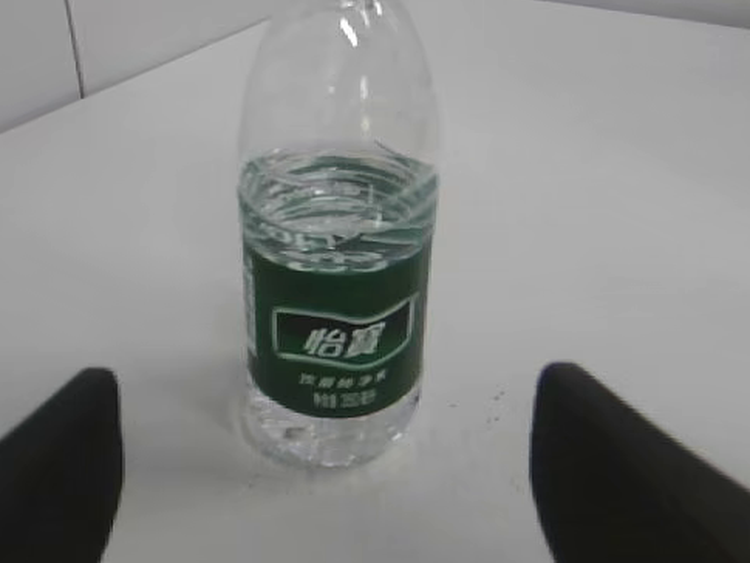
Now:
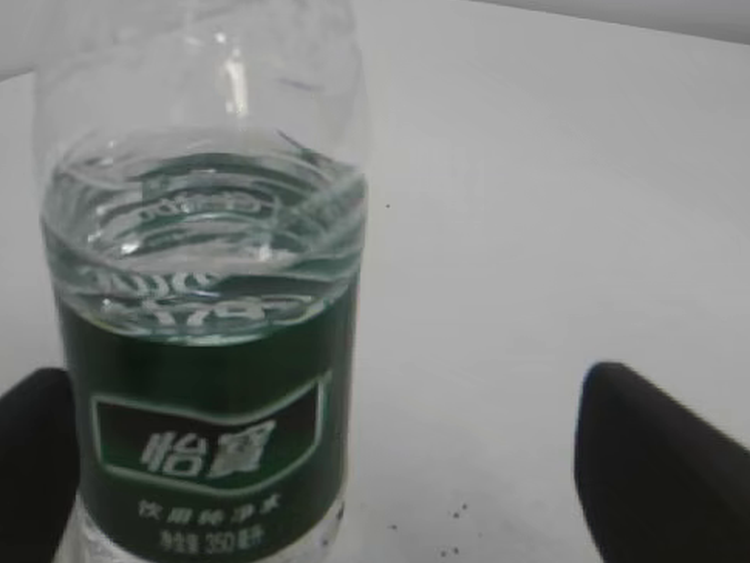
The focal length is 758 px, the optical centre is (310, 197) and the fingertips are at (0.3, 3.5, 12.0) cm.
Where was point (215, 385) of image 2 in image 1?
[350, 299]
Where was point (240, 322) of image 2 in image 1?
[361, 259]
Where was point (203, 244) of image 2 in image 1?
[338, 215]
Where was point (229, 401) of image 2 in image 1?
[359, 308]
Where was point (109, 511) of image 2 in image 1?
[277, 383]
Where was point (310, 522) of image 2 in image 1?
[403, 391]
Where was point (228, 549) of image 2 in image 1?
[355, 404]
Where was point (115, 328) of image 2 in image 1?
[287, 265]
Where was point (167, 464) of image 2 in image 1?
[320, 349]
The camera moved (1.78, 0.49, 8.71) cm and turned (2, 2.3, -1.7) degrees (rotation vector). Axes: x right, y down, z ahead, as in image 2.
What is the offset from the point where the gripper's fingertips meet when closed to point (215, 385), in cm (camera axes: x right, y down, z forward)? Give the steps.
In image 1: (350, 299)
Lens distortion: small
Without the rotation = (350, 299) rotated by (-2, -2.3, 1.7) degrees = (316, 327)
Parallax in x = 316 - 215 = 101 px
Pixels from centre = 316 - 310 = 6 px
Depth = (focal length * move right - pixels from centre * move ahead) / parallax = (758 * 1.78 - 6 * 8.71) / 101 = (1349.24 - 52.26) / 101 = 1296.98 / 101 = 12.8 cm
Right of the camera = (x - centre x) * depth / focal length = (215 - 310) * 12.8 / 758 = -1.6 cm
Down from the camera = (y - centre y) * depth / focal length = (385 - 197) * 12.8 / 758 = 3.2 cm
Offset = (right, down, depth) - fingertips = (-1.6, 3.2, 12.8) - (0.3, 3.5, 12.0) = (-1.9, -0.3, 0.8) cm
Would closing now pinch that exact spot? maybe
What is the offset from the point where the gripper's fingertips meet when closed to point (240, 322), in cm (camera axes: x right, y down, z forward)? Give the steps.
In image 1: (361, 259)
Lens distortion: small
Without the rotation = (361, 259) rotated by (-2, -2.3, 1.7) degrees = (328, 287)
Parallax in x = 328 - 240 = 88 px
Pixels from centre = 328 - 310 = 18 px
Depth = (focal length * move right - pixels from centre * move ahead) / parallax = (758 * 1.78 - 18 * 8.71) / 88 = (1349.24 - 156.78) / 88 = 1192.46 / 88 = 13.6 cm
Right of the camera = (x - centre x) * depth / focal length = (240 - 310) * 13.6 / 758 = -1.3 cm
Down from the camera = (y - centre y) * depth / focal length = (322 - 197) * 13.6 / 758 = 2.2 cm
Offset = (right, down, depth) - fingertips = (-1.3, 2.2, 13.6) - (0.3, 3.5, 12.0) = (-1.6, -1.3, 1.6) cm
Would closing now pinch that exact spot? no
